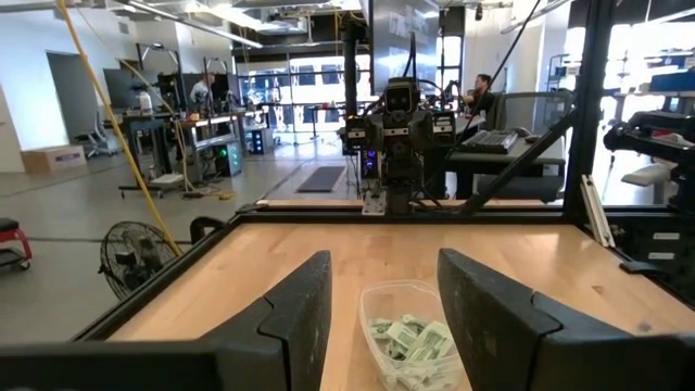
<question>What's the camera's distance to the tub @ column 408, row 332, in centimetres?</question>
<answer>Approx. 38.1 cm</answer>
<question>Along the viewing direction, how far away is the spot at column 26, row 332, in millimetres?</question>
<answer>Approx. 1861 mm</answer>
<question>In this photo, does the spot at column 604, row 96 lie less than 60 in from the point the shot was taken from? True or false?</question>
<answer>True</answer>
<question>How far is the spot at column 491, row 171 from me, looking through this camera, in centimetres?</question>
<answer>Approx. 112.1 cm</answer>
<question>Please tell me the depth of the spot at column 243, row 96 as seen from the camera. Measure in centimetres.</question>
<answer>Approx. 544.8 cm</answer>
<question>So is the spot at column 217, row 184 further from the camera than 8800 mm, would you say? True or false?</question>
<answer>False</answer>
